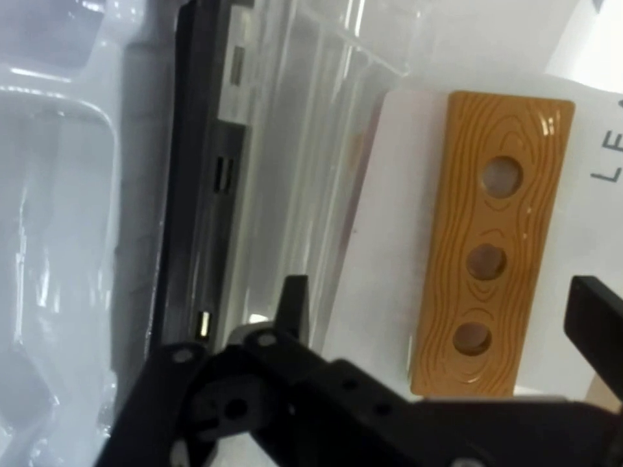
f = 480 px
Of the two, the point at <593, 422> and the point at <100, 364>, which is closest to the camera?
point at <593, 422>

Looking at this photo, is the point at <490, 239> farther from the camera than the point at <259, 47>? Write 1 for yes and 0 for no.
1

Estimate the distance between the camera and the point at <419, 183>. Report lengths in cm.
16.4

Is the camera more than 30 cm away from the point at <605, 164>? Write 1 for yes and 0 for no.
0

